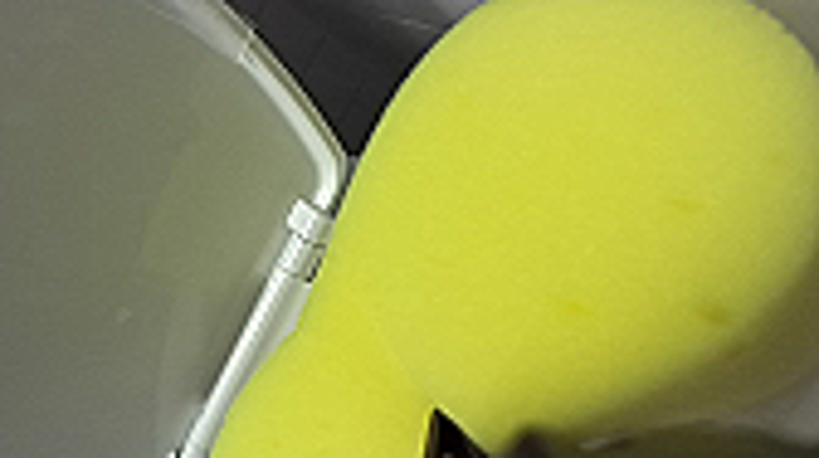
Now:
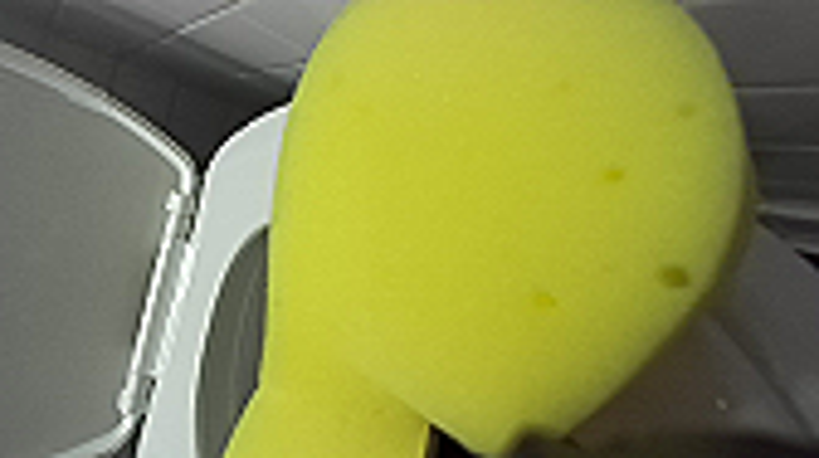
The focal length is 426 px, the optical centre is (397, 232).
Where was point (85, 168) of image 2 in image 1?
[193, 145]
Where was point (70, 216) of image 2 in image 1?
[157, 217]
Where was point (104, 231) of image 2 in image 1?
[200, 243]
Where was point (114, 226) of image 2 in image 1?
[215, 237]
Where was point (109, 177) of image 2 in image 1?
[224, 165]
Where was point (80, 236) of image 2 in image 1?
[165, 246]
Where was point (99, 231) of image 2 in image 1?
[193, 242]
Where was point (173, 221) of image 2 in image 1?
[293, 244]
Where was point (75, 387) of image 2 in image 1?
[118, 446]
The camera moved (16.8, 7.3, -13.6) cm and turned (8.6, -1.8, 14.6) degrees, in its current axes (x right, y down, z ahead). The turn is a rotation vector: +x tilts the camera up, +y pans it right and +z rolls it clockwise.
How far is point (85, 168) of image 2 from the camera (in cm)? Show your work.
Match in image 1: (193, 145)
Lens distortion: small
Corrected for the turn = (193, 145) rotated by (-8.6, 1.8, -14.6) degrees = (204, 261)
Parallax in x = 204 - 85 = 119 px
Pixels from centre = 204 - 397 = -193 px
Depth = (focal length × move right - pixels from centre × move ahead) / parallax = (426 × 16.8 - (-193) × (-13.6)) / 119 = (7156.8 - 2624.8) / 119 = 4532 / 119 = 38.1 cm
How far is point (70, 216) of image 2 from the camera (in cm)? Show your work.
Match in image 1: (157, 217)
Lens distortion: small
Corrected for the turn = (157, 217) rotated by (-8.6, 1.8, -14.6) degrees = (182, 340)
Parallax in y = 340 - 216 = 124 px
Pixels from centre = 340 - 232 = 108 px
Depth = (focal length × move down - pixels from centre × move ahead) / parallax = (426 × 7.3 - 108 × (-13.6)) / 124 = (3109.8 - (-1468.8)) / 124 = 4578.6 / 124 = 36.9 cm
